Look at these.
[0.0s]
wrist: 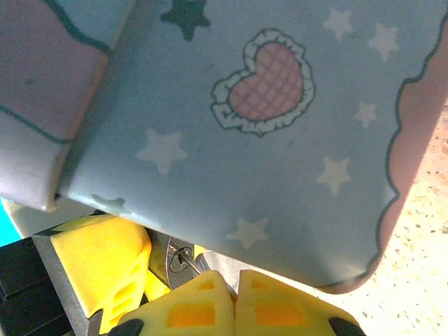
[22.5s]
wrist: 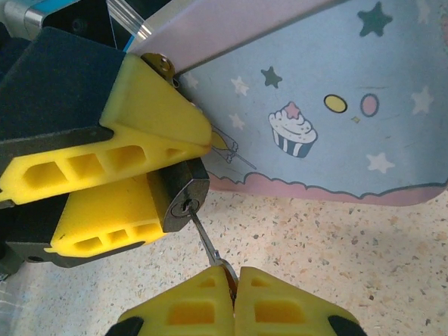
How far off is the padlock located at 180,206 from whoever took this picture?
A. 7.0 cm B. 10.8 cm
B.

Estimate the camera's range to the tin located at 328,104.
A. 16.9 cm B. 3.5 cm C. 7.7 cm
C.

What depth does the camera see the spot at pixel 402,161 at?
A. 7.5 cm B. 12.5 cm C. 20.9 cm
A.

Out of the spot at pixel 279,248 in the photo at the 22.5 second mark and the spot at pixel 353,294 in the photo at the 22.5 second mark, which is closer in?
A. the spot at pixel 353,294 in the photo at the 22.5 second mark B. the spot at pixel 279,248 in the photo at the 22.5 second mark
A.

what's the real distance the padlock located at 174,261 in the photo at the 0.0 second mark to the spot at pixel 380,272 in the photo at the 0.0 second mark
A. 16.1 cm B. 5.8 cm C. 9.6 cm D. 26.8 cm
C.

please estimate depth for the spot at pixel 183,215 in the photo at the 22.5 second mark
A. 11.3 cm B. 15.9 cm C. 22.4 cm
A.

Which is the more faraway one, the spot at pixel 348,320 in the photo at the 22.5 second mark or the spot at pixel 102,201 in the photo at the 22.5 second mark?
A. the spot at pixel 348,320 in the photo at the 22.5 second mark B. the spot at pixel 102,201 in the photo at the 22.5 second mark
B.

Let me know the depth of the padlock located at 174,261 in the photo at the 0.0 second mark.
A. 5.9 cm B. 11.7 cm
B.

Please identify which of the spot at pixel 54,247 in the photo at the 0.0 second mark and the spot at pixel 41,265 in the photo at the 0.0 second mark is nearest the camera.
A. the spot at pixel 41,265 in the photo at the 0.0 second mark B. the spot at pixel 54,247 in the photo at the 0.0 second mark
B.

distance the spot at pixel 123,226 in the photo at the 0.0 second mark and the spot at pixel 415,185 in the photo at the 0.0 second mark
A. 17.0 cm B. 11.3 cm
B.

